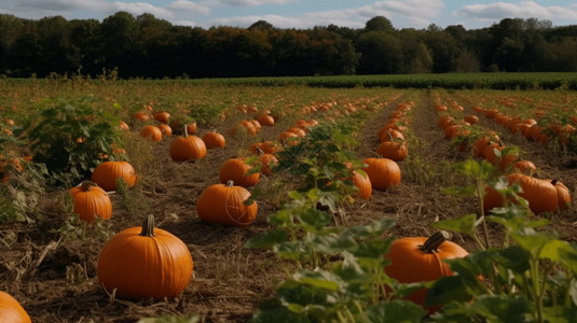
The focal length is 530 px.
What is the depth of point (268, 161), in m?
6.512
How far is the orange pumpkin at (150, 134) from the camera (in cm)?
942.2
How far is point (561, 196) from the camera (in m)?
5.293
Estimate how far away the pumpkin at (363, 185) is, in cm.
551.2
